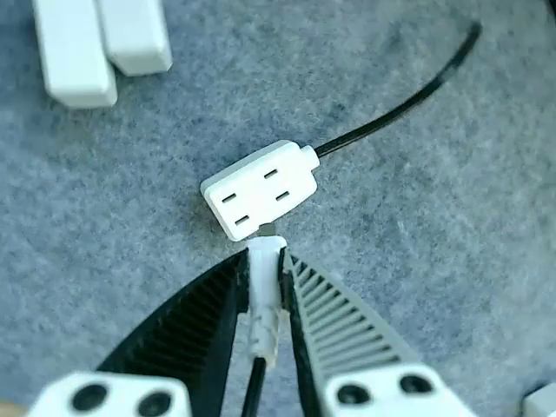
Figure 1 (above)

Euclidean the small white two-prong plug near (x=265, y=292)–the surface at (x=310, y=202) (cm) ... 9
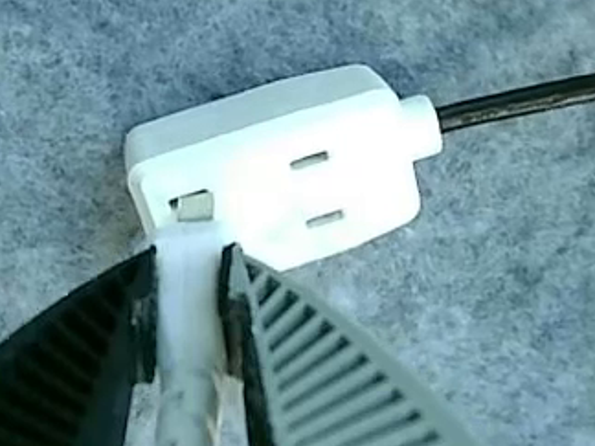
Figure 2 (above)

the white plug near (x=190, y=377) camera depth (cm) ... 12
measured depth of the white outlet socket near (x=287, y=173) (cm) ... 13
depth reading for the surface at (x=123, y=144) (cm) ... 14
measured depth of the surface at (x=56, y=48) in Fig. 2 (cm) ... 14
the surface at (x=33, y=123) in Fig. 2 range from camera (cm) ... 14
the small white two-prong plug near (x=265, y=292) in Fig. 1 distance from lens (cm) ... 13
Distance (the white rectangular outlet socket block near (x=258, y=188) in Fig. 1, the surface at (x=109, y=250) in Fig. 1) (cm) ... 7
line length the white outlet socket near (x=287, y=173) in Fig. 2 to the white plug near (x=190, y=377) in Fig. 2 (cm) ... 4
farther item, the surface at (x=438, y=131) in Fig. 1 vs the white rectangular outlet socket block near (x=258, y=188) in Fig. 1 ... surface at (x=438, y=131) in Fig. 1
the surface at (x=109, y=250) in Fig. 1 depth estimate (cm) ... 18
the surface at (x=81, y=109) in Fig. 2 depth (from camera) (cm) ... 14
